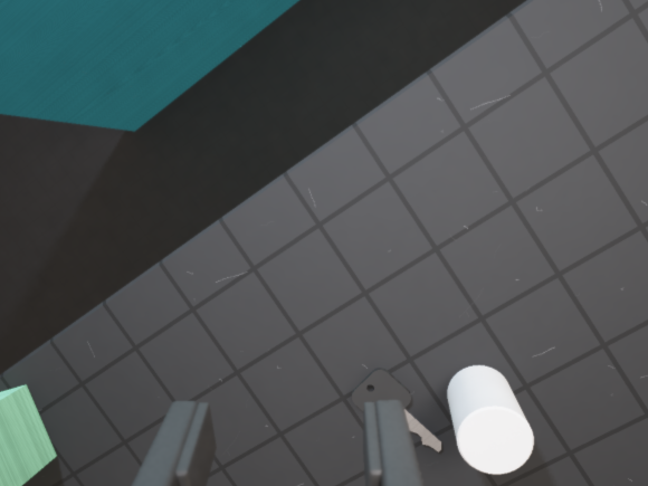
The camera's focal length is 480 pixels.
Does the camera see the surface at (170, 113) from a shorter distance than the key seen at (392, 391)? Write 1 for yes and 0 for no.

0

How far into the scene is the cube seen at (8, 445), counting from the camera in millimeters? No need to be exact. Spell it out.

Two hundred sixty-five millimetres.

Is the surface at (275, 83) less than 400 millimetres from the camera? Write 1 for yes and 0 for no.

0

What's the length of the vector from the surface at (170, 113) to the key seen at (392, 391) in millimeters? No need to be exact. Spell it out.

Nine hundred fifty-eight millimetres.

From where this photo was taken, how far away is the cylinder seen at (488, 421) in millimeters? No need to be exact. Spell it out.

Two hundred four millimetres.

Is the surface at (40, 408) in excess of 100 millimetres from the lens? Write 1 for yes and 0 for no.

1

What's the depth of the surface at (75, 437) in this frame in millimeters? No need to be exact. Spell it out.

Two hundred ninety millimetres.

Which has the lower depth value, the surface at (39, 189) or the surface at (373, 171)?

The surface at (373, 171).

